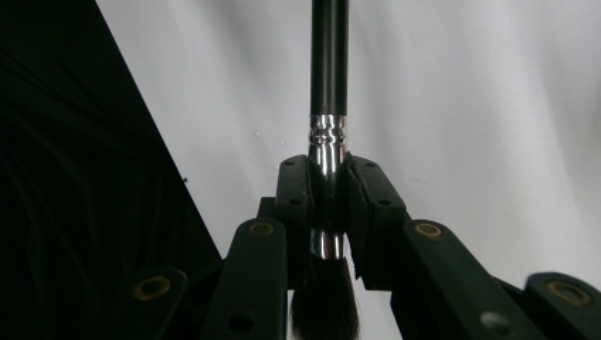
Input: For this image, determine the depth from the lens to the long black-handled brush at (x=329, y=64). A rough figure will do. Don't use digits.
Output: eight centimetres
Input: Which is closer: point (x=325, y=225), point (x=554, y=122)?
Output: point (x=325, y=225)
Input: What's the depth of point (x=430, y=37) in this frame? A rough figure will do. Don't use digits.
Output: seventeen centimetres
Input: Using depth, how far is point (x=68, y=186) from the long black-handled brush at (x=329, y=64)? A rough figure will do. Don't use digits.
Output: twenty-nine centimetres
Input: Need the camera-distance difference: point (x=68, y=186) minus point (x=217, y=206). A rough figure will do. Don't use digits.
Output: eight centimetres
